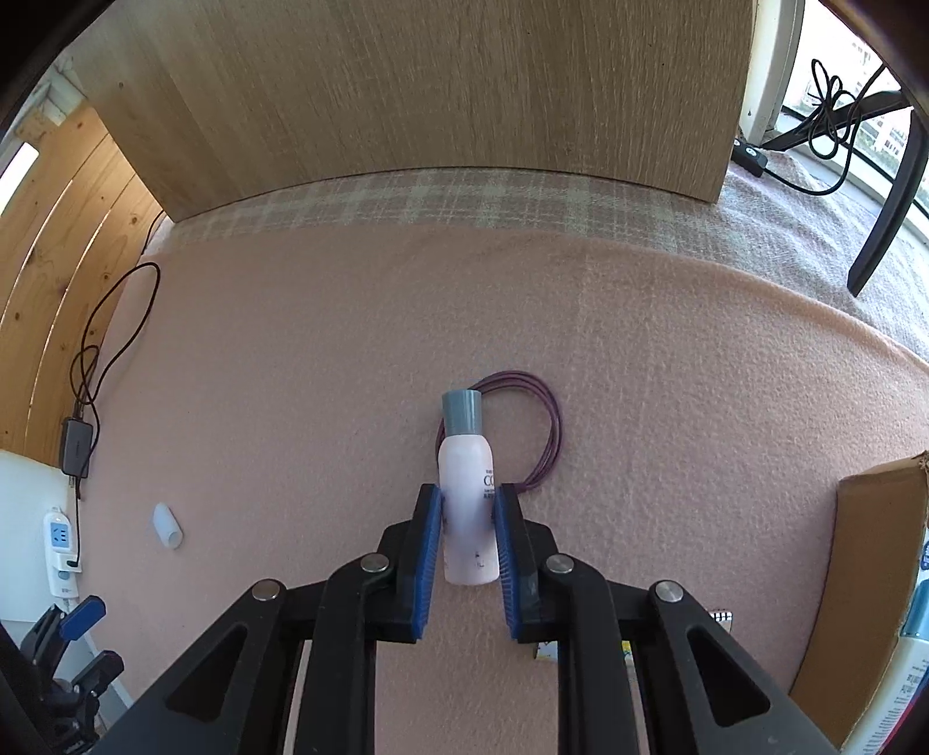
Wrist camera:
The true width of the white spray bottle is 2 cm.
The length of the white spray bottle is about 7 cm.
